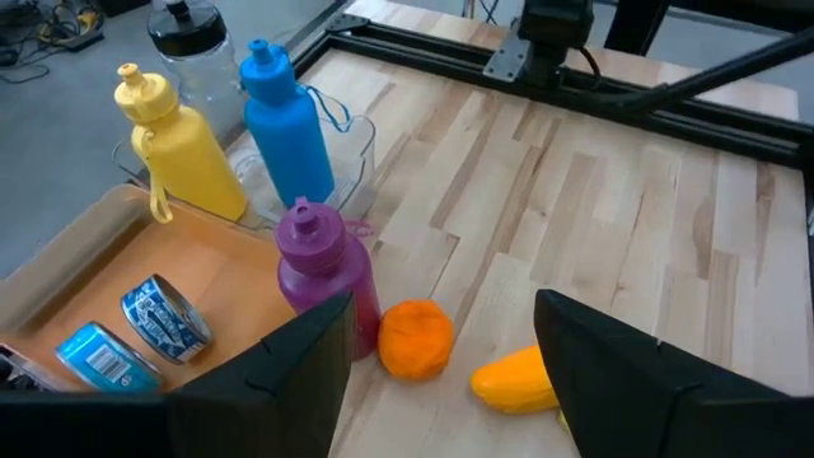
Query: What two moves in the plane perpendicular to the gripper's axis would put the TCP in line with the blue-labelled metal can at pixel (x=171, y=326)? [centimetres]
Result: left: 21.8 centimeters / down: 14.1 centimeters
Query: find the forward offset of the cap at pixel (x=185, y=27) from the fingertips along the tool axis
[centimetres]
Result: 31.8 centimeters
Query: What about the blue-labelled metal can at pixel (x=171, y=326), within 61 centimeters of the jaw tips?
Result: yes
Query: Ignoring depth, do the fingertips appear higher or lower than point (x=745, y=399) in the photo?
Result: higher
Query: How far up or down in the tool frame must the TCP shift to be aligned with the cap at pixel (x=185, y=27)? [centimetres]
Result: up: 10.5 centimeters
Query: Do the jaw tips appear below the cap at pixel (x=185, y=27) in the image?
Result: yes
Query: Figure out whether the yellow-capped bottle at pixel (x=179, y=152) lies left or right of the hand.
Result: left
